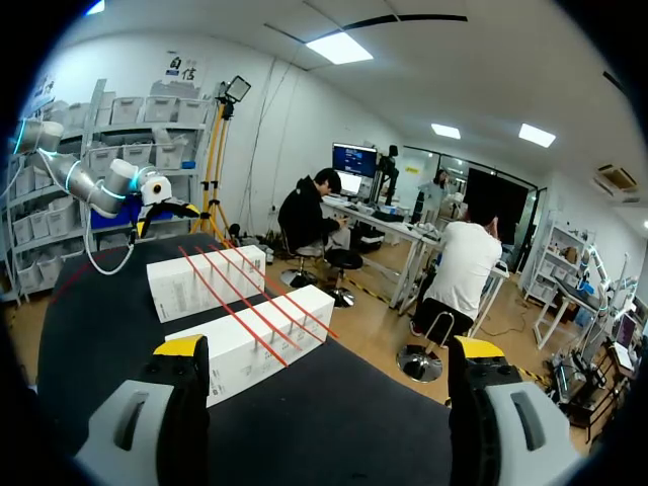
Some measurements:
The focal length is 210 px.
Input: Depth estimate for the surface at (317, 176), please. (Unit: m) Tell me briefly.
Output: Estimated at 1.77m.
Input: Estimate the depth separation of the surface at (378, 111) relative to the surface at (469, 109). (Unit: m) Tell me briefly.
Output: 1.66m.
Input: Does the surface at (414, 184) appear closer to the camera than the surface at (408, 418) in this picture?
Output: no
Input: The surface at (462, 140) — depth (m)? Answer in a sentence.
Output: It's about 3.71m away.
Input: distance from camera to the surface at (225, 193) (m)? Tell me briefly.
Output: Roughly 2.37m from the viewpoint.
Input: I want to know how far the surface at (408, 418) is from the surface at (469, 109). (Unit: m) Tell me briefly.
Output: About 3.68m, straight-line.
